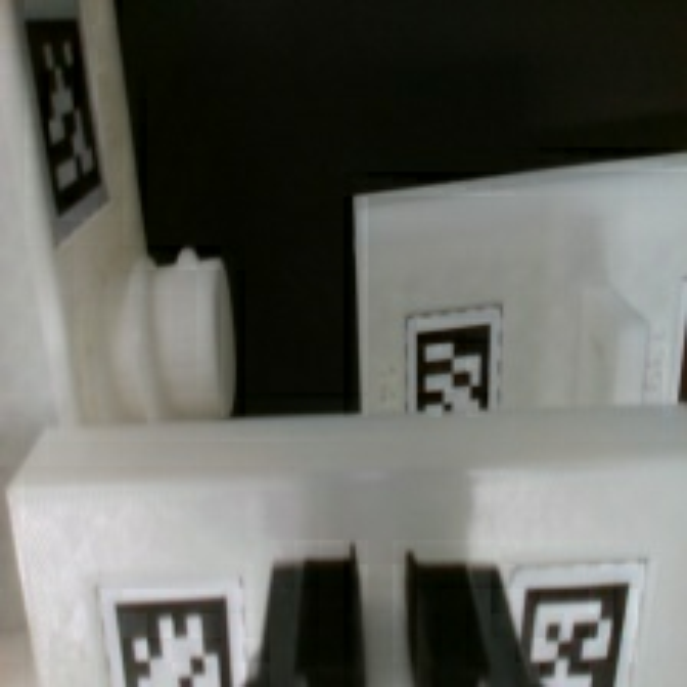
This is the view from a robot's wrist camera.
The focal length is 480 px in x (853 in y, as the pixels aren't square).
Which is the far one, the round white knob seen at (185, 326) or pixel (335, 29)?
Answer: pixel (335, 29)
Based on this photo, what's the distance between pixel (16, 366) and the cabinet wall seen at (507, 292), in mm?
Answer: about 111 millimetres
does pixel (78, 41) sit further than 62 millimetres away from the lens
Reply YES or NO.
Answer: YES
